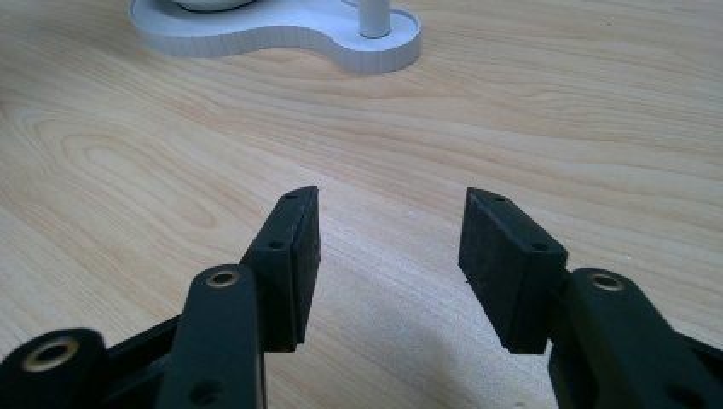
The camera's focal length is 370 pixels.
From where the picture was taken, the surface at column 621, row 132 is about 18.2 cm away.
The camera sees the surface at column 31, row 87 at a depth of 25.1 cm.
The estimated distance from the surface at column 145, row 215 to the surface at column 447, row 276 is 13.7 cm.
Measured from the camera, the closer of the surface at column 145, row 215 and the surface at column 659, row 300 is the surface at column 659, row 300.
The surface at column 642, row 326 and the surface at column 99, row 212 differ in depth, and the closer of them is the surface at column 642, row 326.
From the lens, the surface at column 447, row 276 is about 13.9 cm away.
